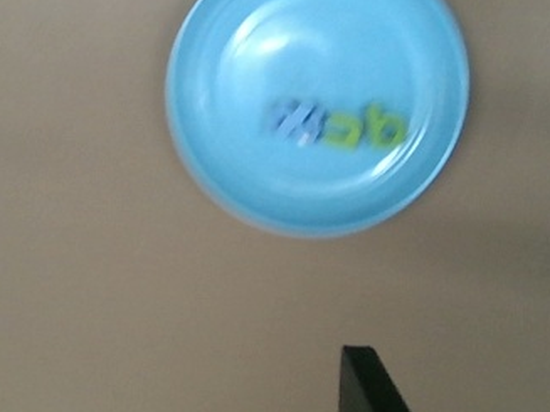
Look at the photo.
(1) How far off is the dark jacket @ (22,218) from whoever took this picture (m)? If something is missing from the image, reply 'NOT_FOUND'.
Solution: NOT_FOUND
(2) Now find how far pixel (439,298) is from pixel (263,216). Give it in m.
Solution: Approx. 0.141 metres
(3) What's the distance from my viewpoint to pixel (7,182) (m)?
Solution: Approx. 0.504 metres
